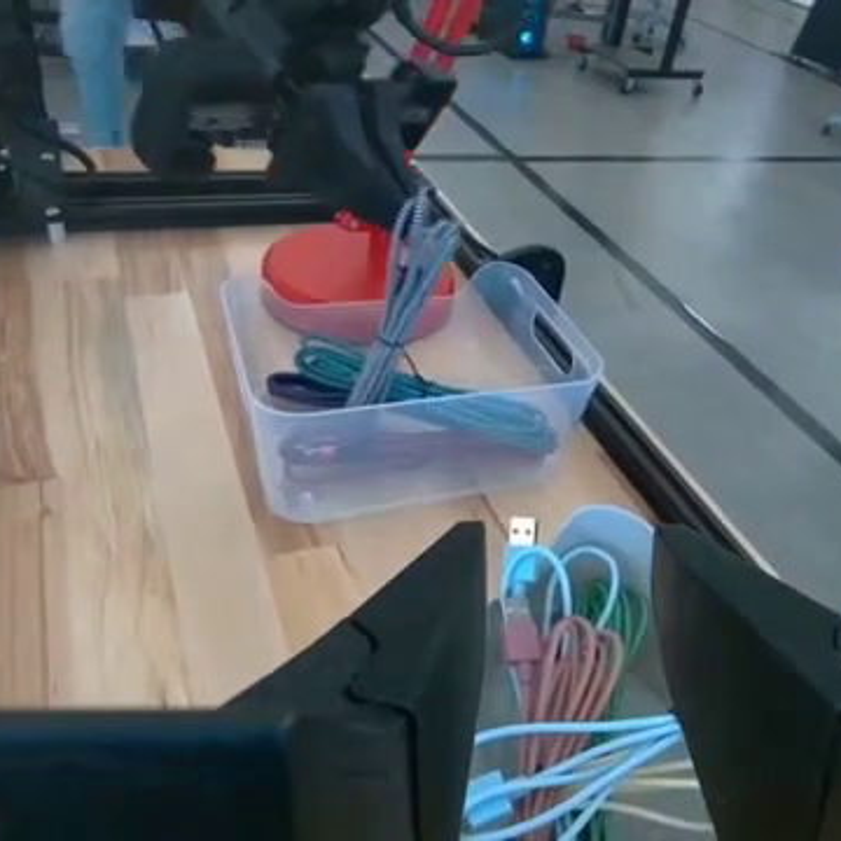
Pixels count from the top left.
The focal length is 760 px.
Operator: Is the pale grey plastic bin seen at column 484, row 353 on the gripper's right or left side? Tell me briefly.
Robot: Left, that's it.
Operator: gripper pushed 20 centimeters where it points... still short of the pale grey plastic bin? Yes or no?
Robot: yes
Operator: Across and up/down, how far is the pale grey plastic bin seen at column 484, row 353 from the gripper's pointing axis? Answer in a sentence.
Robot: The gripper should go 2.2 centimeters to the left and 8.5 centimeters down.
